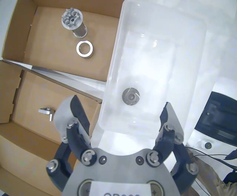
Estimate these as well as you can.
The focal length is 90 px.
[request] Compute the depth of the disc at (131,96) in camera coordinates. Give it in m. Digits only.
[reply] 0.268
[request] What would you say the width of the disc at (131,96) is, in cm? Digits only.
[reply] 5.3
